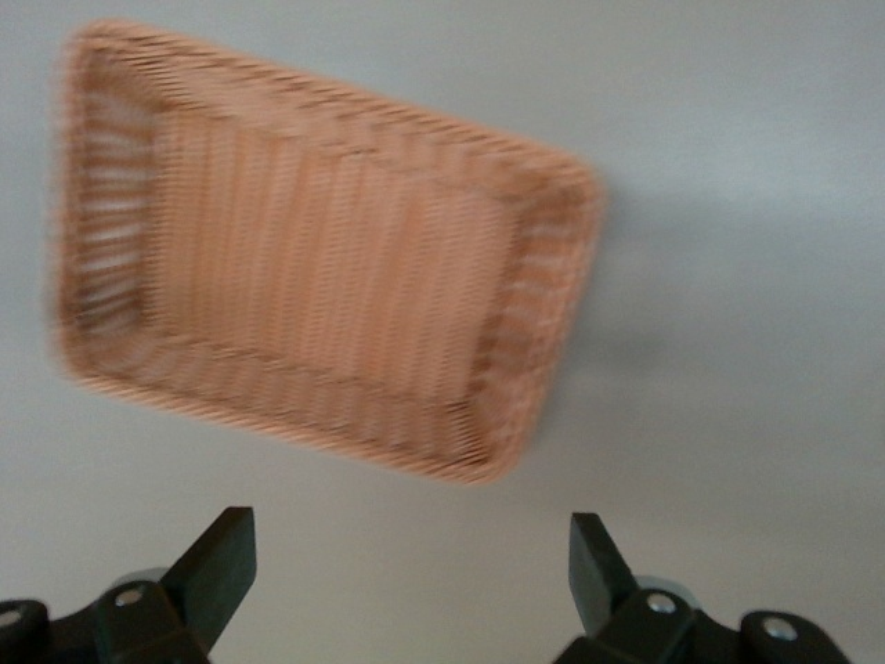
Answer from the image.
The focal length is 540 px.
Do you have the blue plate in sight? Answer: no
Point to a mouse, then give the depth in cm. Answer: can't see any mouse
Where in the image can you see the basket? Answer: <125, 346>
